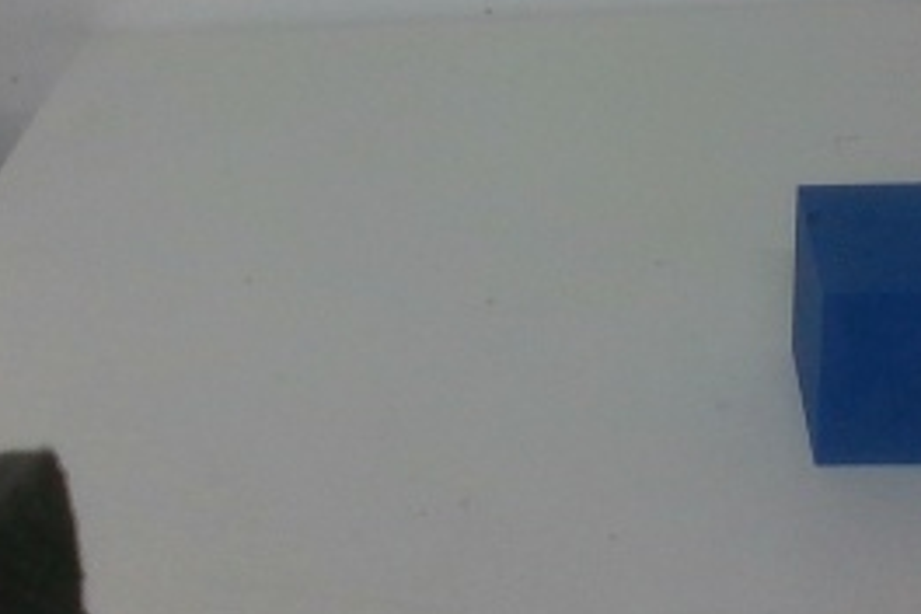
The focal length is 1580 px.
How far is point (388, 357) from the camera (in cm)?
44.3
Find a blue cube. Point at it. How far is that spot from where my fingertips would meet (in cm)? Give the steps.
Where the fingertips would meet: at (571, 555), depth ≈ 11.9 cm
Blue cube: at (915, 322), depth ≈ 36.6 cm
Forward = object depth - fingertip depth = 36.6 - 11.9 = 24.7 cm
Right of the fingertips ≈ 8.8 cm
Down from the fingertips ≈ 1.0 cm
Total distance = √(forward² + right² + down²) = √(24.7² + 8.8² + 1.0²) = 26.2 cm
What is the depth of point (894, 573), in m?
0.355
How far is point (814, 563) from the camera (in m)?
0.359
